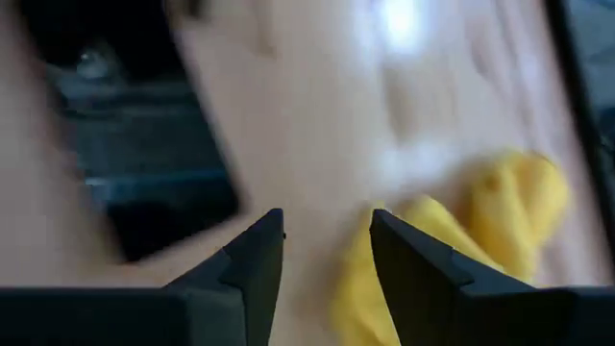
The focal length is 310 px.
Q1. Tell me how far it is between the surface at [344, 211] and the surface at [501, 279].
A1. 164 mm

Q2. is the camera less than 440 mm away from the surface at [437, 21]
(Y/N)
A2. Y

Q3. What's the camera depth reading for the surface at [344, 211]?
A3. 225 mm

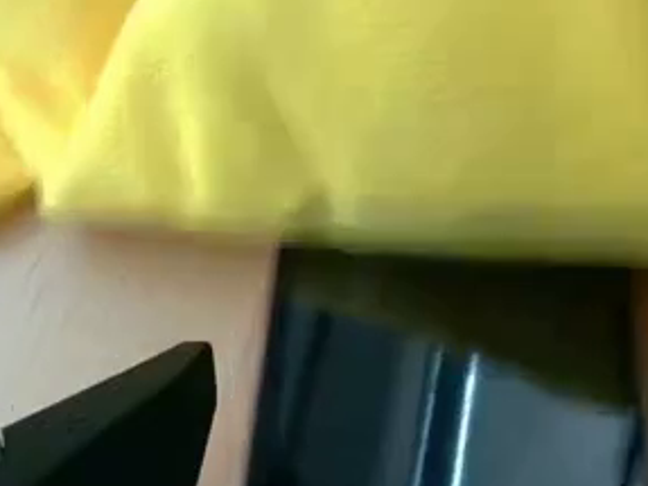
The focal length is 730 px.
Q4. Tell me how far it is between the surface at [540, 421] and the surface at [414, 466].
A4. 25 mm

Q5. is the camera less than 50 mm away from the surface at [540, 421]
(Y/N)
A5. N

Q6. What's the camera depth reading for the surface at [23, 337]?
A6. 163 mm

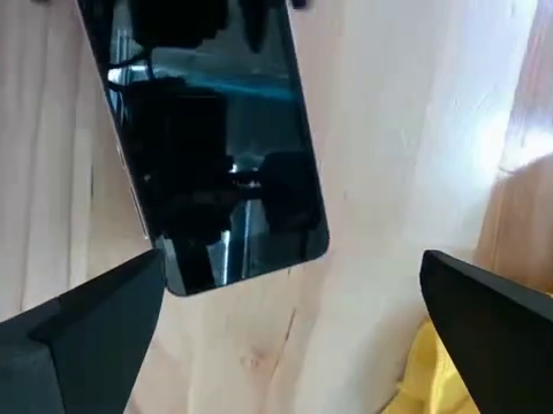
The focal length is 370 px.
Q7. Tell me how far it is between the surface at [43, 135] and the surface at [385, 175].
A7. 141 mm

Q8. is the camera less than 100 mm away from the surface at [354, 314]
(Y/N)
A8. N

Q9. What's the camera depth reading for the surface at [357, 212]?
A9. 174 mm

